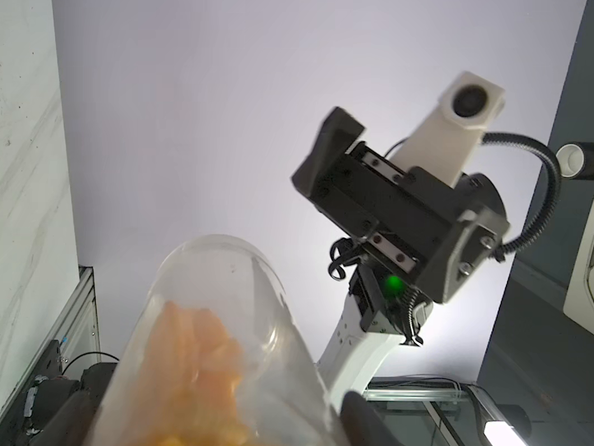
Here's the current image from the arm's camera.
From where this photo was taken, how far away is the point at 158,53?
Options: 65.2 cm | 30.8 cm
65.2 cm
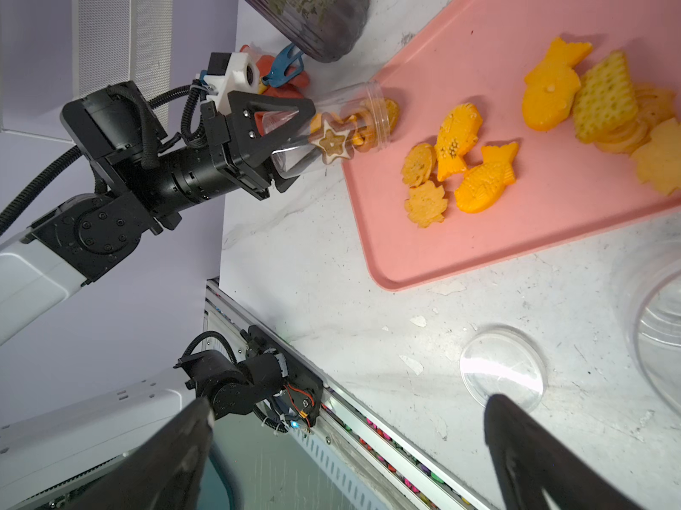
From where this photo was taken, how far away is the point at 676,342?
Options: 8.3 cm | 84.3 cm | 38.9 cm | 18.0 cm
18.0 cm
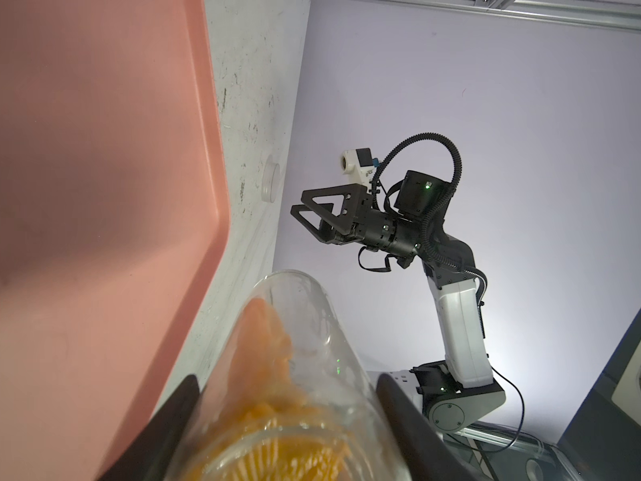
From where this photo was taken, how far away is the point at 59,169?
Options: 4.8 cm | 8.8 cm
8.8 cm
